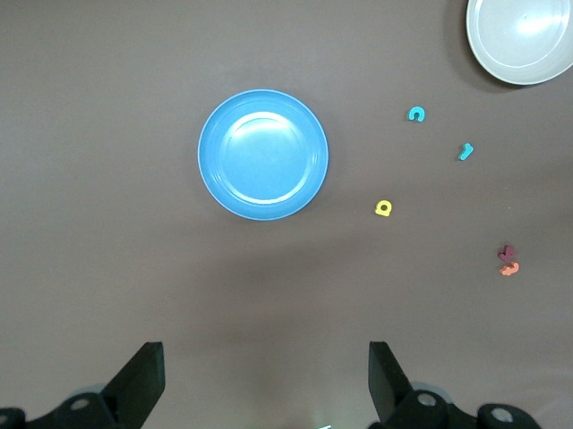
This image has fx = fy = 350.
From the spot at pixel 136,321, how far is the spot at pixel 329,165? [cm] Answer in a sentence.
The vector from the spot at pixel 136,321 to the spot at pixel 329,165 has a length of 42.6 cm.

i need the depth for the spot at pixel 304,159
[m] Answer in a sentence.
The estimated depth of the spot at pixel 304,159 from the camera is 0.545 m.

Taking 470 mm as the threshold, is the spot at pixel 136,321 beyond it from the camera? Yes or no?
yes

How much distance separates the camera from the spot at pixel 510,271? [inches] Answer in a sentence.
From the lens, the spot at pixel 510,271 is about 23.8 in away.

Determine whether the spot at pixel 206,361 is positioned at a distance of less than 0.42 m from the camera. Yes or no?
no

